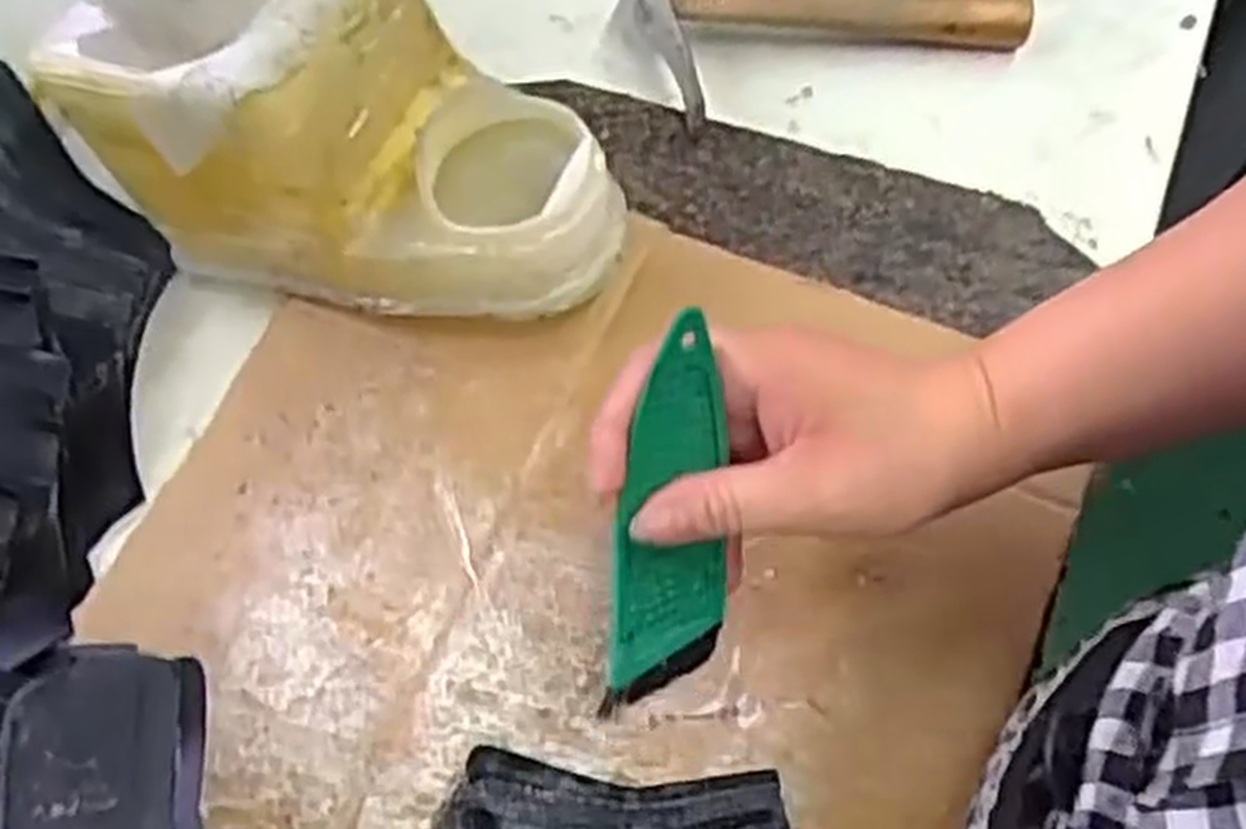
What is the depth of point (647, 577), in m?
0.38
